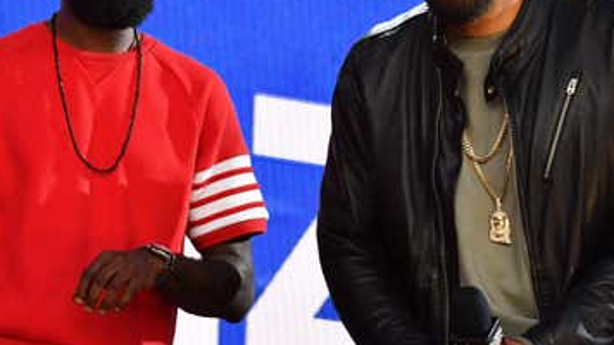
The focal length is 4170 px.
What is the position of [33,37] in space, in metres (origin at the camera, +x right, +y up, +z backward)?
(-0.63, 0.31, -9.62)

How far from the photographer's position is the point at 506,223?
8.75m

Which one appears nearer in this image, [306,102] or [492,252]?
[492,252]

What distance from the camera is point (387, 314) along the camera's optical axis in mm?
8908

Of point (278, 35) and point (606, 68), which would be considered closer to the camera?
point (606, 68)

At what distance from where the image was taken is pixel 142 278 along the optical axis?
28.4 ft

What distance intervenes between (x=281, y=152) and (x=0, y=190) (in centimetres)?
665

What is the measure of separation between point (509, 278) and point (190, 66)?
125 centimetres

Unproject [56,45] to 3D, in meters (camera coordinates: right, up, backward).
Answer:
(-0.58, 0.29, -9.57)

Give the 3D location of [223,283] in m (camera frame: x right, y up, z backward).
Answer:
(-0.19, -0.25, -9.26)

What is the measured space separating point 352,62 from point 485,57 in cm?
47

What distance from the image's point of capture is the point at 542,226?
869 cm

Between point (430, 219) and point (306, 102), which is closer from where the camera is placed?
point (430, 219)

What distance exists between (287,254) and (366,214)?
6503mm

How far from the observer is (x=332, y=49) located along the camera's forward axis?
16072 millimetres

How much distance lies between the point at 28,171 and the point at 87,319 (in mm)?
372

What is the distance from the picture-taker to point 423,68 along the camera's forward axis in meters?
9.16

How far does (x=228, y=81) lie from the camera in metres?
15.5

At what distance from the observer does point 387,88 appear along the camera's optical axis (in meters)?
9.23

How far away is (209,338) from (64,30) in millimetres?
5603

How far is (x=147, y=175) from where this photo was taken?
363 inches
